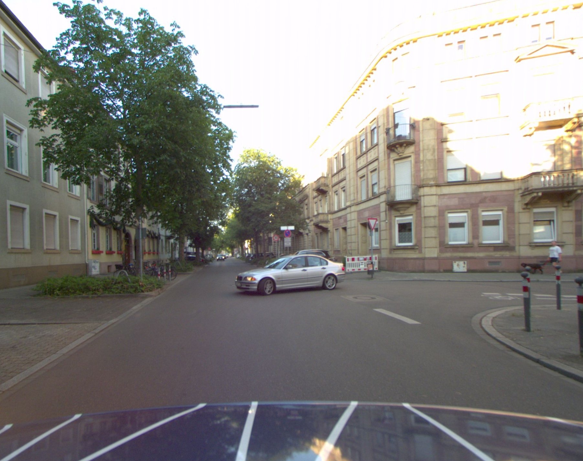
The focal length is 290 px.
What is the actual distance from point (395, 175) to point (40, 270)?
2063cm

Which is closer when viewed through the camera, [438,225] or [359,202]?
[438,225]

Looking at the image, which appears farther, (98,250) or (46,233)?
(98,250)

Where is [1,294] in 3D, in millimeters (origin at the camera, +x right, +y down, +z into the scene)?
(-11582, 2517, 10185)

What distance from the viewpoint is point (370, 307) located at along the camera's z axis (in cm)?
861

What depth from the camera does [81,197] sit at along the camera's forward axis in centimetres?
1800

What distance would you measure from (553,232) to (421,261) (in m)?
6.54

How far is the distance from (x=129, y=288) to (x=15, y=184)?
26.2 feet

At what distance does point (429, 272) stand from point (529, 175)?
276 inches

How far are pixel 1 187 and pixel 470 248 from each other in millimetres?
23441

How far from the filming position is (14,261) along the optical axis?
454 inches

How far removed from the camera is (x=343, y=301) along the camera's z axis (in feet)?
31.4

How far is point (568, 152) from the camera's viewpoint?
17488mm

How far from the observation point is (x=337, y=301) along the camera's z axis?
946 cm

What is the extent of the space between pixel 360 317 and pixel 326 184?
2368 centimetres

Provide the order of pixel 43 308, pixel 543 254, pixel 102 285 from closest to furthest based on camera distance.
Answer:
pixel 43 308 < pixel 102 285 < pixel 543 254

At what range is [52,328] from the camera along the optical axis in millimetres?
6081

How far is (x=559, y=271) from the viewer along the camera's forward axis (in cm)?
781

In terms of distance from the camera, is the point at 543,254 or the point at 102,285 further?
the point at 543,254

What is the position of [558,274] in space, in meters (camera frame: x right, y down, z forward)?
(6.28, 1.11, 7.85)

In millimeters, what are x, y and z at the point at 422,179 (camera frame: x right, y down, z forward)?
(7506, -2877, 18715)

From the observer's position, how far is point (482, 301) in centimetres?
979

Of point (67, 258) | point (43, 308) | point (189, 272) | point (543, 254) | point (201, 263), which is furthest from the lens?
point (201, 263)
